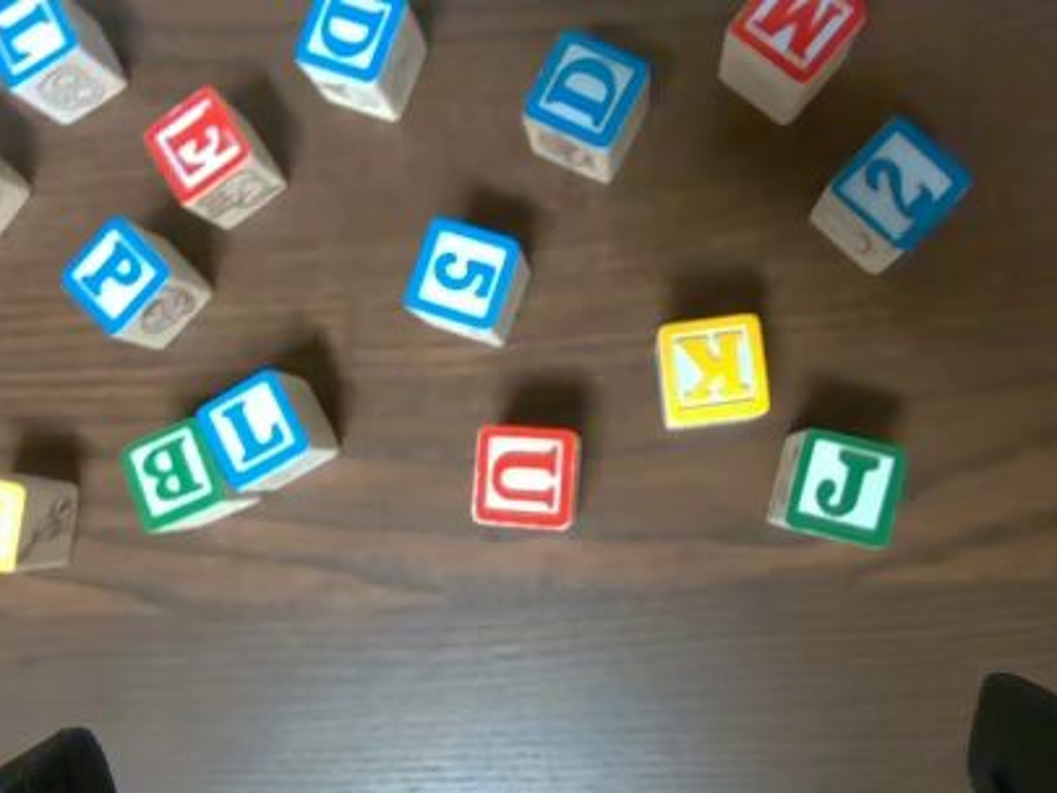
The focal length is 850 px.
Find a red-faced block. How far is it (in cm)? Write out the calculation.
Location: (528, 465)
Endpoints: (475, 473), (579, 482)
Size in the image = √((579 − 475)² + (482 − 473)²) = 104 px
Physical size ≈ 3.2 cm
Depth = focal length × physical size / size in the image = 850 × 3.2 / 104 = 26.2 cm
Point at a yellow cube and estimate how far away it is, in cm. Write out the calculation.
Location: (713, 366)
Endpoints: (662, 378), (765, 365)
Size in the image = √((765 − 662)² + (378 − 365)²) = 104 px
Physical size ≈ 3.0 cm
Depth = focal length × physical size / size in the image = 850 × 3.0 / 104 = 24.5 cm
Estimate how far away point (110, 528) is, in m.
0.312
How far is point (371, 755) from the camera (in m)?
0.296
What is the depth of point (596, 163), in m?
0.271
